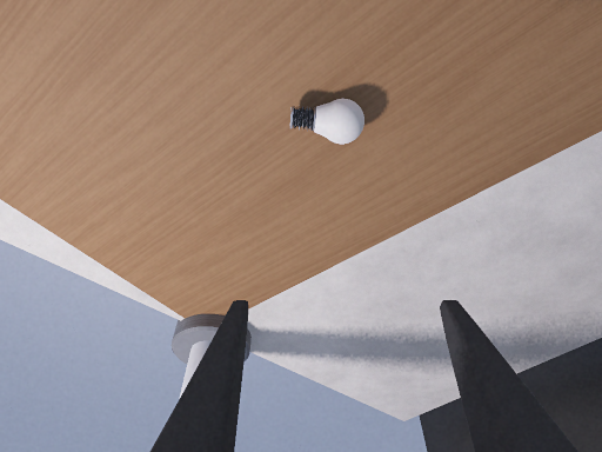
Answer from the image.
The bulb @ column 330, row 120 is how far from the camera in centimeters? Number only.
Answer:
26
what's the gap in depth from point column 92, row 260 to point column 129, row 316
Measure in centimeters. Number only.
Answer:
112
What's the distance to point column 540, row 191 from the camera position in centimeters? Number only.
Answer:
33
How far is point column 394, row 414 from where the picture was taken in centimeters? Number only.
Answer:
60
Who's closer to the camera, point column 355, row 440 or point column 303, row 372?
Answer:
point column 303, row 372
